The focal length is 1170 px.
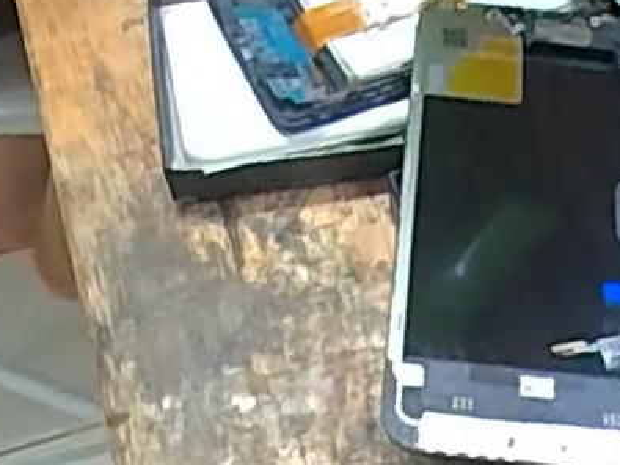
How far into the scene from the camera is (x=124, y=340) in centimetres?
33.1

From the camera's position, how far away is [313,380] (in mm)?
318

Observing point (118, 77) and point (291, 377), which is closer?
point (291, 377)

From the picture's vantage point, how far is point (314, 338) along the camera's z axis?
326 millimetres

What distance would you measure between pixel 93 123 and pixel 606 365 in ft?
0.599

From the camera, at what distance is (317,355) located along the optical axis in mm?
322

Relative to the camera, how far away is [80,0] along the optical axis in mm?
413

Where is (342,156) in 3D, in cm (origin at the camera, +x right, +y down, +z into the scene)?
(1.0, -2.3, 35.2)

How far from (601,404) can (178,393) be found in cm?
11.2

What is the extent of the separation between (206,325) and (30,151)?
777 mm

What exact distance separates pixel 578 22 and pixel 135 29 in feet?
0.490

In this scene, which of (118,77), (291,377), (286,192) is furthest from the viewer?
(118,77)

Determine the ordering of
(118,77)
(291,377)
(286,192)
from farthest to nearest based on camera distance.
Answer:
(118,77) > (286,192) > (291,377)

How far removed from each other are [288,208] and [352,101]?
0.038 metres

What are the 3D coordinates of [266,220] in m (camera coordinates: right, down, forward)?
(-0.013, -0.004, 0.352)

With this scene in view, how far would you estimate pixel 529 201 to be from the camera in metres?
0.602

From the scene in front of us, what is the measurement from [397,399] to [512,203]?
13.21 inches

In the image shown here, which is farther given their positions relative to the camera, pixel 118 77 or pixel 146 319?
pixel 118 77

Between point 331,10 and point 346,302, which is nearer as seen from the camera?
point 346,302

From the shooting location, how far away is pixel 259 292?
336 mm

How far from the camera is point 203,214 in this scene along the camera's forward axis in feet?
1.157

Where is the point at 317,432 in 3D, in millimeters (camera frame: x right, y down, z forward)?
(2, 53, 309)

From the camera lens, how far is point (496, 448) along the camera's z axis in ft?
0.906
